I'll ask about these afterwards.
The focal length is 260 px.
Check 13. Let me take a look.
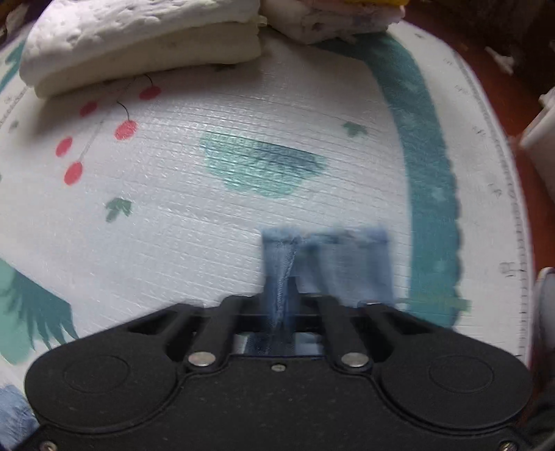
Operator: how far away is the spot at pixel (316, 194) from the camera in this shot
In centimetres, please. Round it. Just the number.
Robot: 23
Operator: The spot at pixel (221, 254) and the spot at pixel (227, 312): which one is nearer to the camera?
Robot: spot at pixel (227, 312)
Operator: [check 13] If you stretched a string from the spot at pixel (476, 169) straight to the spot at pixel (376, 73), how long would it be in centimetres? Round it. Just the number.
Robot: 20
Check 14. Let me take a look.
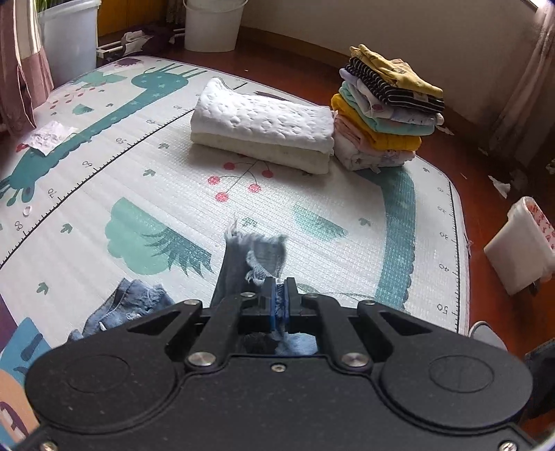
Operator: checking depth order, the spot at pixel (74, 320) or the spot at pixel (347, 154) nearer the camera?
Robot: spot at pixel (74, 320)
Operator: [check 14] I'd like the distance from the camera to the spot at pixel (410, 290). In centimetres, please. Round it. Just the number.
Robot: 40
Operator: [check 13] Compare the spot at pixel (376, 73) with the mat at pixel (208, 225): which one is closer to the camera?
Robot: mat at pixel (208, 225)
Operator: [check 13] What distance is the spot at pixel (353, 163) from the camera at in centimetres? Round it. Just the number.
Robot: 25
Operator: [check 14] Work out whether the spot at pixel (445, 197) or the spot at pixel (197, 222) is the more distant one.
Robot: spot at pixel (445, 197)
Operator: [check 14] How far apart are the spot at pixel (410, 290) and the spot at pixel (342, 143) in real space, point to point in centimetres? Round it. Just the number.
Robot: 34
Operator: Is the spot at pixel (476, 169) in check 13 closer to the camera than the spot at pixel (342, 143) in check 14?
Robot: yes
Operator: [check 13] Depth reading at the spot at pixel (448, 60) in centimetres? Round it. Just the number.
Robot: 37
